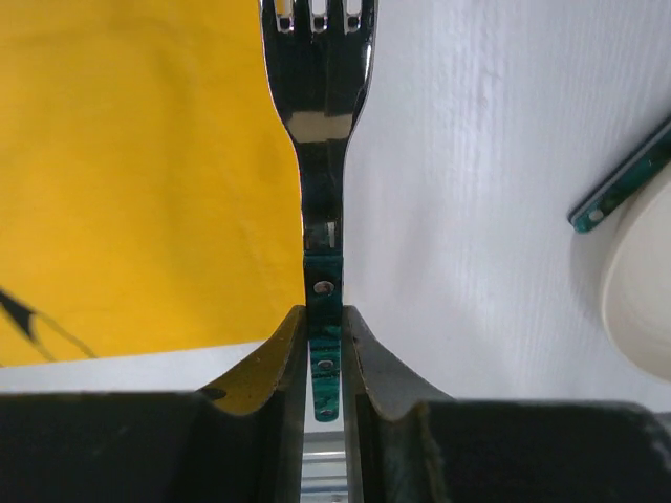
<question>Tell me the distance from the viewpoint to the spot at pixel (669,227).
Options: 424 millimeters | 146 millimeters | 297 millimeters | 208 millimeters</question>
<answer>208 millimeters</answer>
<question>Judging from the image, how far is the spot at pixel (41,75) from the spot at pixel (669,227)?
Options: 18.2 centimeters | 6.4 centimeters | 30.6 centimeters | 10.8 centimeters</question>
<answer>30.6 centimeters</answer>
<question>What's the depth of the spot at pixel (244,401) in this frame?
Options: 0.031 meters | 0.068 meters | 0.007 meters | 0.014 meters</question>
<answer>0.068 meters</answer>
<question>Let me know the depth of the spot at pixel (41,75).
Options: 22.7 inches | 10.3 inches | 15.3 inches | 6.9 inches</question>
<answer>6.9 inches</answer>
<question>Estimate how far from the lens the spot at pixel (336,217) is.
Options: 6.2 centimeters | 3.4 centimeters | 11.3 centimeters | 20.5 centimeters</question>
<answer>11.3 centimeters</answer>
